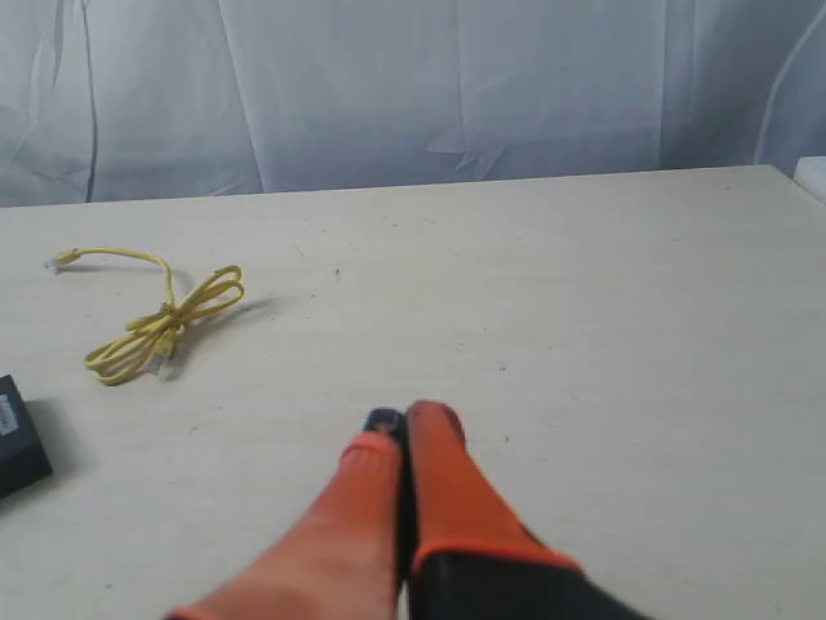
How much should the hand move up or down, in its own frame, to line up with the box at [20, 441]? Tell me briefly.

Move the gripper 0.135 m down.

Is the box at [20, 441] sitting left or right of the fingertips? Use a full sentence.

Relative to the gripper, the box at [20, 441] is on the left.

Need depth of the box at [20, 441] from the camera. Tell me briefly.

The box at [20, 441] is at a depth of 0.358 m.

